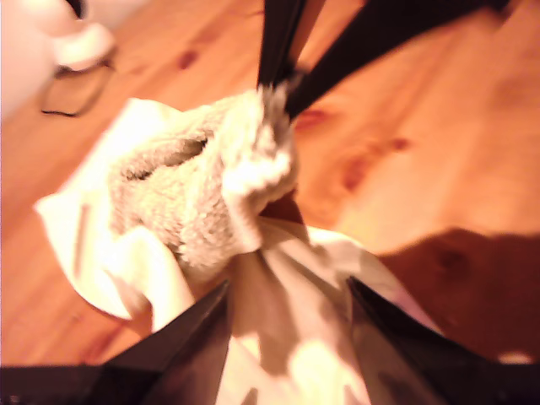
> ok so the point at (x=136, y=130) and the point at (x=479, y=34), which one is further away from the camera in this shot
Reply in plain English.
It's the point at (x=136, y=130).
> How far into the scene is the point at (x=462, y=161), counting from the camera, in inches? Reply in plain English.
The point at (x=462, y=161) sits about 10.6 inches away.
> Find the distance between the point at (x=386, y=338) and the camera. Answer in inches. Reply in plain English.
I'd estimate 3.7 inches.
> Estimate the camera's range to the point at (x=487, y=139). Answer in inches. Reply in plain English.
The point at (x=487, y=139) sits about 10.8 inches away.
> Tell me by how much the point at (x=496, y=240) is farther from the camera than the point at (x=162, y=193). Answer in inches. Reply in plain English.
1.6 inches farther.
> How far off is the point at (x=386, y=338) from the point at (x=162, y=193), in inches? Reply in plain English.
They're about 5.2 inches apart.
